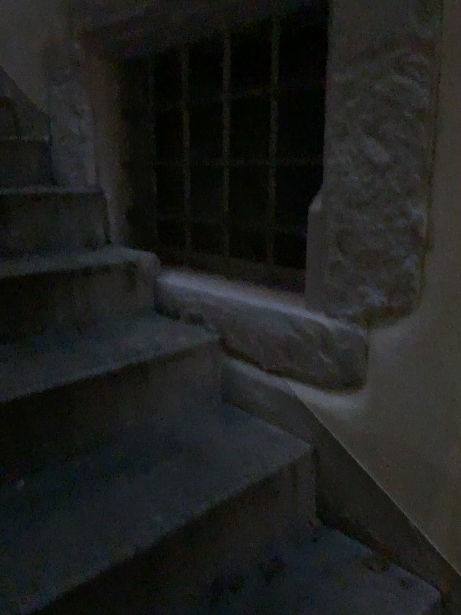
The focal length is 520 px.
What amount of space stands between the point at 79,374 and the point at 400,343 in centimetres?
66

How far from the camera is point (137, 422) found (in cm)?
122

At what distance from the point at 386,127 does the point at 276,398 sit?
25.5 inches

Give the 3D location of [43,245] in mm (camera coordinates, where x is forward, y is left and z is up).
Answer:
(1625, 585, 175)

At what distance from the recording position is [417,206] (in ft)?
2.99

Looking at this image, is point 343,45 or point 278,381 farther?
point 278,381

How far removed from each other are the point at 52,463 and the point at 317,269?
27.0 inches

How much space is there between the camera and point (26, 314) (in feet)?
4.34

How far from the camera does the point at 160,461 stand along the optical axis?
1085 millimetres

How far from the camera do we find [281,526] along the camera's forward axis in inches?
43.9

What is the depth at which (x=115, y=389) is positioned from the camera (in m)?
1.17

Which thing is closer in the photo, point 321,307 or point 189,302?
point 321,307

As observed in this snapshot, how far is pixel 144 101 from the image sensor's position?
5.67ft

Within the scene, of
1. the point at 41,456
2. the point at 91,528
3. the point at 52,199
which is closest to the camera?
the point at 91,528

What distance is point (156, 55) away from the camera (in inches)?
63.3

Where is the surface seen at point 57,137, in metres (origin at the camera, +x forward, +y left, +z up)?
(1.88, 0.63, 0.60)

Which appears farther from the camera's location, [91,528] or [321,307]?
[321,307]

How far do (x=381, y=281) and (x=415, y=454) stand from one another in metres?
0.33

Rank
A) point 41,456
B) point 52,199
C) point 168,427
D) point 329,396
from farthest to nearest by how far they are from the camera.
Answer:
point 52,199, point 168,427, point 329,396, point 41,456

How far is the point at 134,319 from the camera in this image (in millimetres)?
1427

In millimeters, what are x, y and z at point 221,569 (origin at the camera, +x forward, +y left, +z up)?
(1006, 17, -522)

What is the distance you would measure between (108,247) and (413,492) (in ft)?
3.42

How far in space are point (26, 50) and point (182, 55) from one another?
0.72 metres
